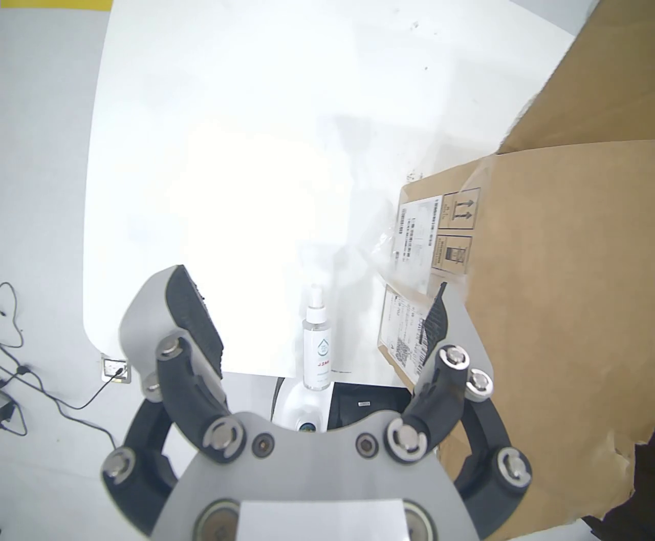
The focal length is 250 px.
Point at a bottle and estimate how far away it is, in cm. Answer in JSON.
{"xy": [317, 338], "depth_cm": 31.4}
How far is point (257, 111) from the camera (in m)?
0.292
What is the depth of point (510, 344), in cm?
17.7
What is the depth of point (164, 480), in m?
0.066
